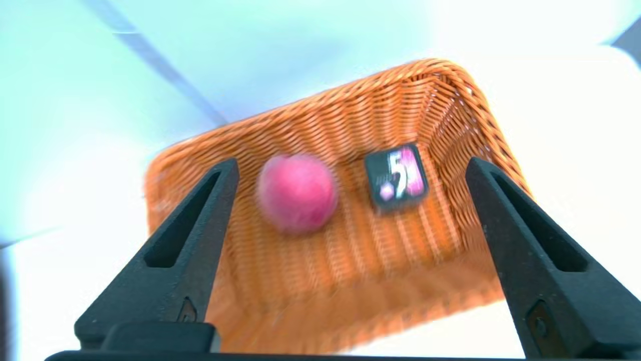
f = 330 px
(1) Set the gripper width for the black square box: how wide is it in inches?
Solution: 1.7
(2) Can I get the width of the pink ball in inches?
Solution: 2.7
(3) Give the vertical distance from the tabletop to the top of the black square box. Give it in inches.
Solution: 3.9
